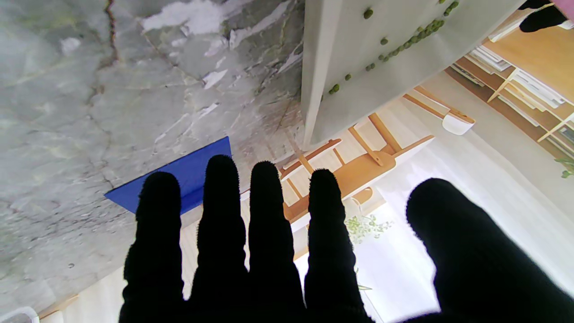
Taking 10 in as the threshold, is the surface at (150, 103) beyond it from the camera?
no
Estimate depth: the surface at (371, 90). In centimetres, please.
27.3 cm
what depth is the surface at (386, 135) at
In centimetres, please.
51.0 cm
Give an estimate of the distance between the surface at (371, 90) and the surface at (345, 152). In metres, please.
0.254 m
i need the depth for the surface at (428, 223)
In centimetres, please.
7.9 cm
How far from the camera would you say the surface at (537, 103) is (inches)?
18.4 in
